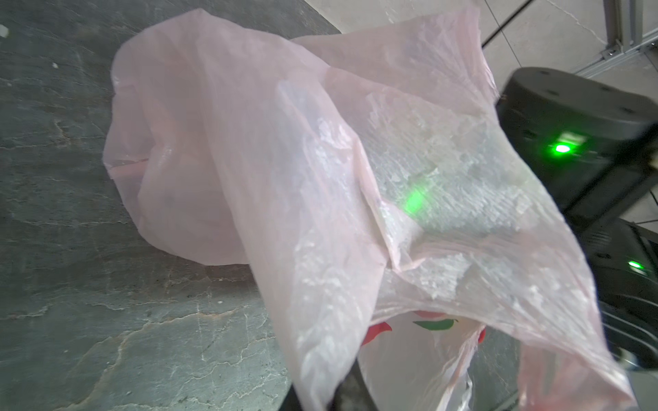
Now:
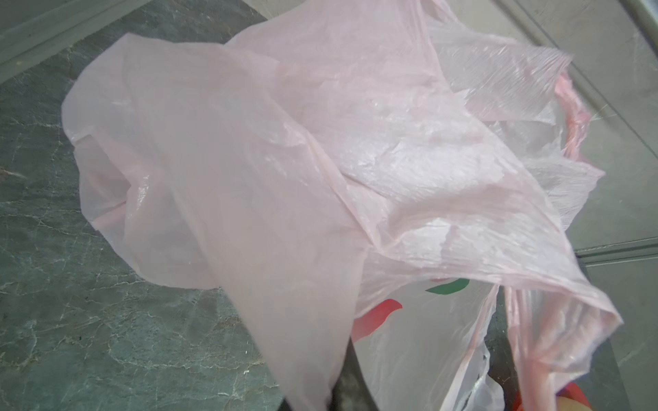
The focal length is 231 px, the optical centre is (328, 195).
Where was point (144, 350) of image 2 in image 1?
[63, 211]
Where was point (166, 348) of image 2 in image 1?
[91, 207]
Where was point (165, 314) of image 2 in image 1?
[76, 177]
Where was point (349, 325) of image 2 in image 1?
moved
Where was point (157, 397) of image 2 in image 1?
[98, 249]
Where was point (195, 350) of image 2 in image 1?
[129, 208]
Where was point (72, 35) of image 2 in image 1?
out of view
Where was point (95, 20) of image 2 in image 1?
out of view
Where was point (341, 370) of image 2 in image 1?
on the gripper
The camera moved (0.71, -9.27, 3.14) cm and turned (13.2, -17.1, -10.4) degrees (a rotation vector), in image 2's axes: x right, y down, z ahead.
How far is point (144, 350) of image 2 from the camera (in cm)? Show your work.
Match in image 1: (63, 211)
Lens distortion: small, but non-square pixels can throw off triangulation
Depth ≈ 18.7 cm
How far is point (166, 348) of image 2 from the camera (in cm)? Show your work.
Match in image 1: (91, 207)
Lens distortion: small, but non-square pixels can throw off triangulation
Depth ≈ 19.3 cm
